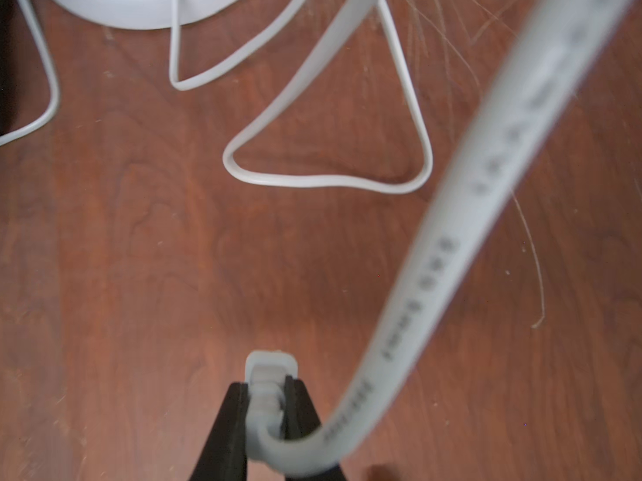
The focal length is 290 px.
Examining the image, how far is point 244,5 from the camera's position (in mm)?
193

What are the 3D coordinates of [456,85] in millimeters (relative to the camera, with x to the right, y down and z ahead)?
(84, -92, 202)

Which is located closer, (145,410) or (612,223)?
(145,410)

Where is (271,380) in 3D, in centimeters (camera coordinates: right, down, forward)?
(-1.6, 4.2, 9.4)

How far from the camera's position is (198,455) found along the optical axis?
0.500 ft

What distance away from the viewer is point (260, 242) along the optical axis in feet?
0.566

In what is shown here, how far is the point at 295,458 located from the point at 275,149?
6.06 inches

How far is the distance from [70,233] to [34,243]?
23 millimetres

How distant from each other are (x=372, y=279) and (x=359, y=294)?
0.011m

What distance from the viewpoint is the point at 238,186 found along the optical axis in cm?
17.5

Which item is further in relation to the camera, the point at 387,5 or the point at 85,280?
the point at 387,5

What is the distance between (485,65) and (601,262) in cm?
12.8

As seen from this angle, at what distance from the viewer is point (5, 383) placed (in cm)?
14.2

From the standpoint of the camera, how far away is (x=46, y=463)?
0.141 m

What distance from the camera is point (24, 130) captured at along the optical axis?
16.0cm

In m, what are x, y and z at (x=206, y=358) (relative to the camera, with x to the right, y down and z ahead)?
(-0.066, 0.063, 0.160)

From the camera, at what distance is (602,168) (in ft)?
0.674

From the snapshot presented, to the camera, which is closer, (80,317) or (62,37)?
(80,317)

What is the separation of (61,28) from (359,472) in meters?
0.322

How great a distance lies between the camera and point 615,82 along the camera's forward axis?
0.707 ft

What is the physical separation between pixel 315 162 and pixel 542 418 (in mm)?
178
